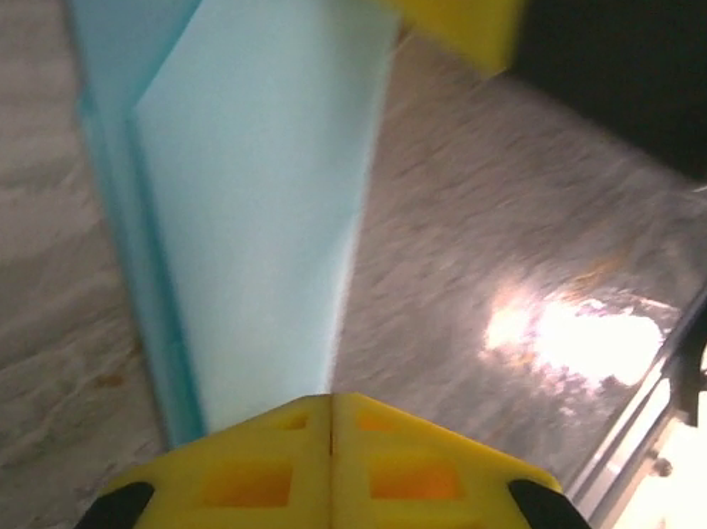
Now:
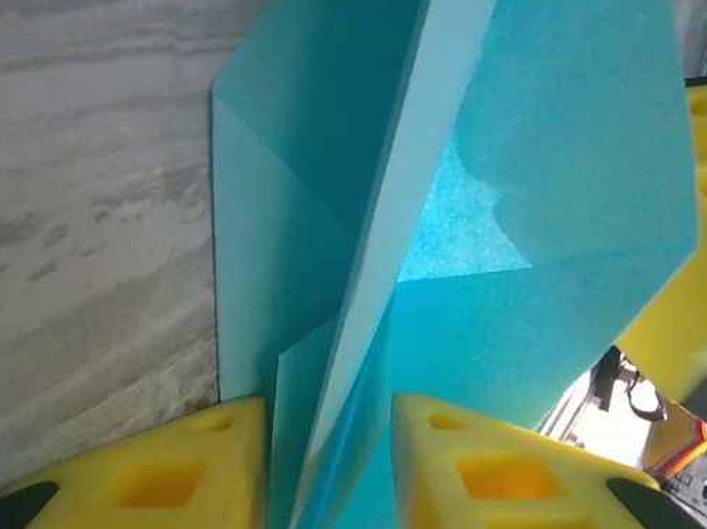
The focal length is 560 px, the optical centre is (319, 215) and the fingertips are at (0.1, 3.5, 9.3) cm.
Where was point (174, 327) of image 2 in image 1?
[70, 306]
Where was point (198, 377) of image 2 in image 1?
[106, 355]
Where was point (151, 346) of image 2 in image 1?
[47, 322]
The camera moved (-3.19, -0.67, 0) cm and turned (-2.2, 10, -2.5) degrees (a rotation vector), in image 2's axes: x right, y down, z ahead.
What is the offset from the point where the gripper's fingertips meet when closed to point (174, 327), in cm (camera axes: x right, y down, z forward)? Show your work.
In image 1: (70, 306)
Lens distortion: small
With the camera's turn undone = (70, 306) rotated by (2.2, -10, 2.5) degrees = (-60, 278)
Shift in x = -60 - 174 = -234 px
Pixels from centre = -60 - 319 = -379 px
Depth = (focal length × move right - pixels from centre × move ahead) / shift = (560 × (-3.19) - (-379) × 0) / (-234) = (-1786.4 - 0) / (-234) = -1786.4 / (-234) = 7.6 cm
Right of the camera = (x - centre x) × depth / focal length = (174 - 319) × 7.6 / 560 = -2.0 cm
Down from the camera = (y - centre y) × depth / focal length = (327 - 215) × 7.6 / 560 = 1.5 cm
From the fingertips = (right, down, depth) - fingertips = (-2.0, 1.5, 7.6) - (0.1, 3.5, 9.3) = (-2.1, -2.0, -1.7) cm
Between the fingers? no
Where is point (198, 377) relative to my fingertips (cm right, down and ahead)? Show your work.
In image 1: (106, 355)
Lens distortion: small
With the camera's turn undone = (106, 355) rotated by (2.2, -10, 2.5) degrees = (-19, 331)
Shift in x = -19 - 198 = -217 px
Pixels from centre = -19 - 319 = -338 px
Depth = (focal length × move right - pixels from centre × move ahead) / shift = (560 × (-3.19) - (-338) × 0) / (-217) = (-1786.4 - 0) / (-217) = -1786.4 / (-217) = 8.2 cm
Right of the camera = (x - centre x) × depth / focal length = (198 - 319) × 8.2 / 560 = -1.8 cm
Down from the camera = (y - centre y) × depth / focal length = (377 - 215) × 8.2 / 560 = 2.4 cm
From the fingertips = (right, down, depth) - fingertips = (-1.8, 2.4, 8.2) - (0.1, 3.5, 9.3) = (-1.9, -1.1, -1.1) cm
Between the fingers? maybe
